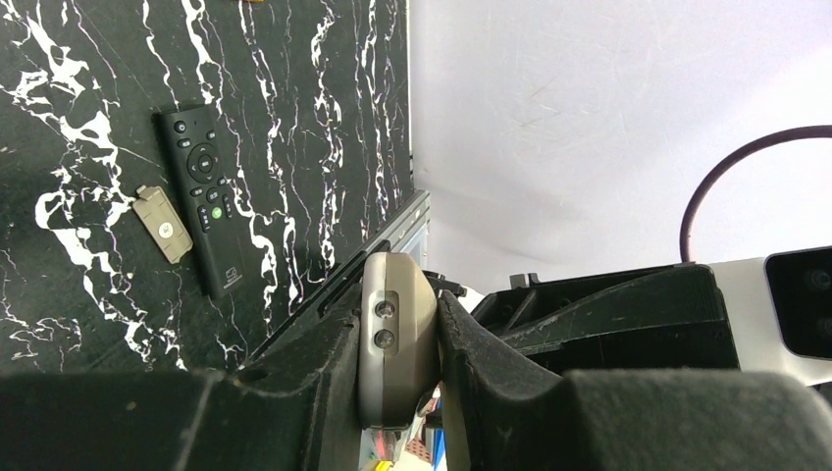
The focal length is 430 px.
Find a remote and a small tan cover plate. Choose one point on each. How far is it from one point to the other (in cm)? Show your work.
Remote: at (185, 127), depth ≈ 29.2 cm
Small tan cover plate: at (151, 206), depth ≈ 28.9 cm
Difference across the image ≈ 6.0 cm
Depth difference = 29.2 − 28.9 = 0.3 cm
Total distance = √(difference across the image² + depth difference²) = √(6.0² + 0.3²) = 6.0 cm
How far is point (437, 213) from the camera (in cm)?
84.8
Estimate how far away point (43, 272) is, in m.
0.237
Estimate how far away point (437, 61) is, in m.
0.707
